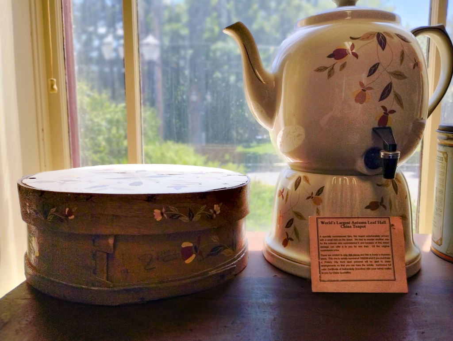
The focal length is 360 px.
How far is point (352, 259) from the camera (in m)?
0.562
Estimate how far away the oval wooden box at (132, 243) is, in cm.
51.7
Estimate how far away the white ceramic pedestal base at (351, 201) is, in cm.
59.6
